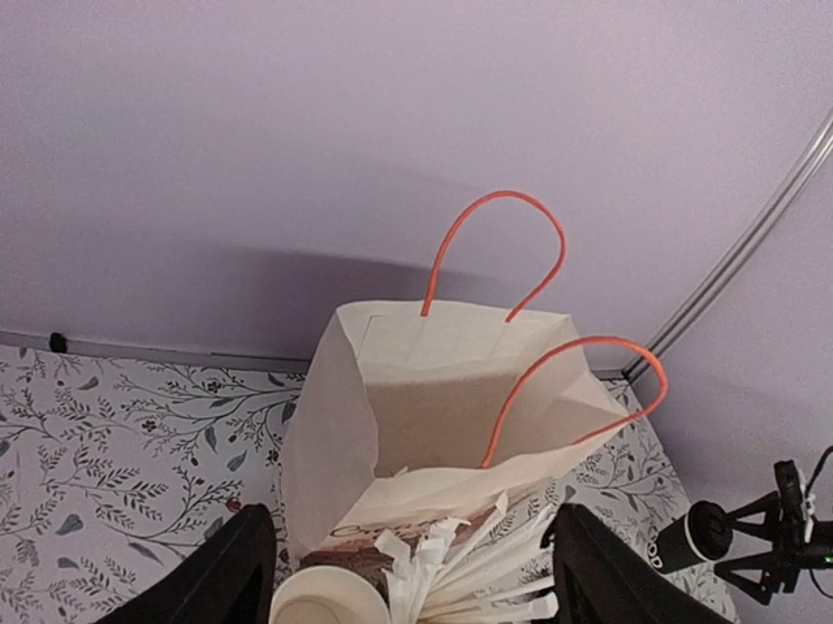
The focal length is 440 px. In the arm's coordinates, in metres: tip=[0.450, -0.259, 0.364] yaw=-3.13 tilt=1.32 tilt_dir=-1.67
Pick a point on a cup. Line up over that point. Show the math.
Cup: at (322, 594)
Spot straight below the gripper: below the picture
Offset right in the picture ≈ 0.026 m
Offset up in the picture ≈ 0.027 m
Picture right, in the arm's axes = (cos(yaw), sin(yaw)) = (cos(-3.13), sin(-3.13)) = (-1.000, -0.012)
Picture up, in the arm's axes = (-sin(yaw), cos(yaw)) = (0.012, -1.000)
Move = offset right * picture right + offset up * picture up = 0.026 * (-1.000, -0.012) + 0.027 * (0.012, -1.000) = (-0.026, -0.027) m
Target = tip + move = (0.450, -0.259) + (-0.026, -0.027) = (0.424, -0.286) m
Length of the move = sqrt((-0.026)^2 + (-0.027)^2) = 0.037 m
Lined up already (within 0.02 m)? 0.037 >= 0.02, so no
